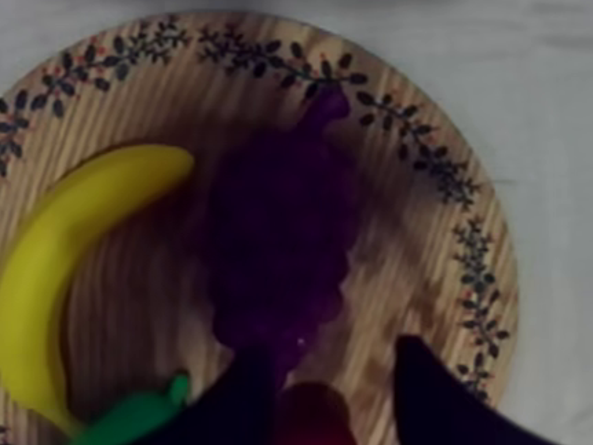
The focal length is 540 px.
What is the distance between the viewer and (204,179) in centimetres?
23.3

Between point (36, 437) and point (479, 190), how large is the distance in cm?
25.4

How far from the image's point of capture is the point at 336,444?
0.23 metres

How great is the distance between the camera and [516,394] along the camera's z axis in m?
0.28

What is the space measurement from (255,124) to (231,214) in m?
0.05

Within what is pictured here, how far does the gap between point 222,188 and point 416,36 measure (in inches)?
4.58

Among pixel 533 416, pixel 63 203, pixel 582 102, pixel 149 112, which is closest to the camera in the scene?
pixel 63 203

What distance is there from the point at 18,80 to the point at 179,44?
0.07 metres

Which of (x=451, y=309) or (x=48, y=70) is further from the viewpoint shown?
(x=451, y=309)

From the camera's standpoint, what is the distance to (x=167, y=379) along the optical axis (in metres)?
0.24

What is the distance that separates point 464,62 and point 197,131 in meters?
0.13

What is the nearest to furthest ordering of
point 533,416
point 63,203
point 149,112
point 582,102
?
point 63,203 → point 149,112 → point 582,102 → point 533,416

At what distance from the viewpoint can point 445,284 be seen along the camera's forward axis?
25.4 cm

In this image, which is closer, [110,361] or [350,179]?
[350,179]

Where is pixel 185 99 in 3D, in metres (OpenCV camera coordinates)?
(-0.049, -0.053, 0.224)

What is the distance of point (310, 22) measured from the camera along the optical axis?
22.9 centimetres

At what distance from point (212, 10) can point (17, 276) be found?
0.453 feet

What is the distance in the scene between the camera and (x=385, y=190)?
244mm

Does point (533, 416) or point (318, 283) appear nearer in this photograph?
point (318, 283)

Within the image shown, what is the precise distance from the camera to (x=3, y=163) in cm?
21.3

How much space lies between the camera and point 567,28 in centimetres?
24.5

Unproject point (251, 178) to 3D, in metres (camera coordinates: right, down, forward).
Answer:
(-0.017, -0.016, 0.199)

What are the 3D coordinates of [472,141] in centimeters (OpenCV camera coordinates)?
(8.5, -4.0, 25.0)
